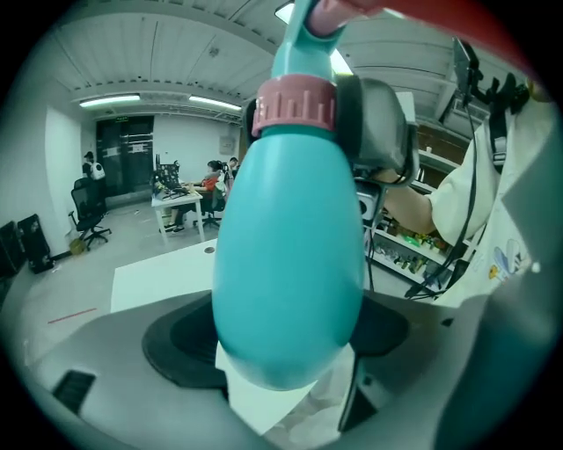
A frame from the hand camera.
### Depth comparison between the point at [184, 206] and the point at [293, 281]: which is farther?
The point at [184, 206] is the more distant one.

### How far from the camera would you say the point at [385, 272] is? Report lengths in m. Roughly is fine.
Roughly 1.84 meters.

### How far is the point at [199, 247] from me, looking through this camera? Report lengths in m. Roughly is fine.
Looks like 0.66 meters.

### how far apart the point at [184, 206] and the point at [279, 150]
Report lengths in m. Roughly is fine.
Around 2.35 meters, point to point.

### How far does the point at [325, 334] lie from the point of view of this shot? Report lengths in m. Roughly is fine.
0.07 meters, roughly.

### If I'm looking through this camera, how far away is the point at [279, 150]? Report lengths in m. Roughly is fine.
It's roughly 0.08 meters from the lens.

### Estimate the distance between the camera and the point at [220, 214]. Report lengths in m. Roughly is fine.
Close to 2.94 meters.

